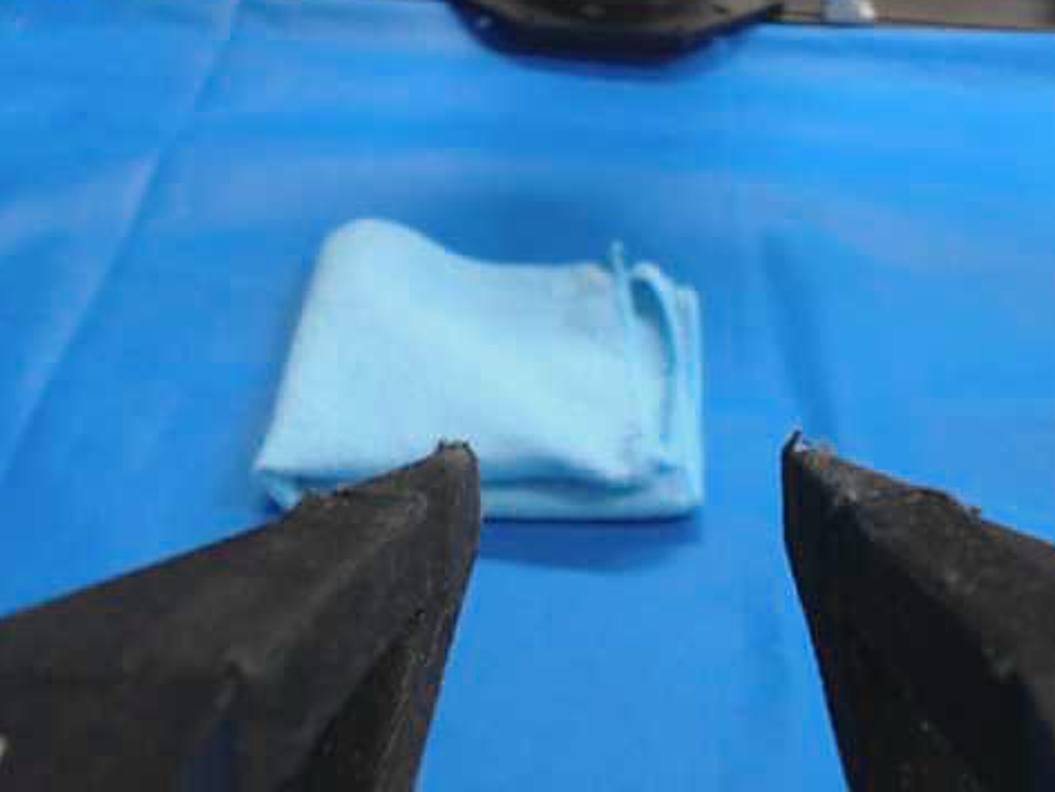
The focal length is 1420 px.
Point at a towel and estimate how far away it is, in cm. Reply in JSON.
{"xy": [562, 368], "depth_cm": 52.4}
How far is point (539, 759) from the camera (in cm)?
40.5
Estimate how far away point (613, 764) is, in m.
0.405
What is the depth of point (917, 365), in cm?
56.5
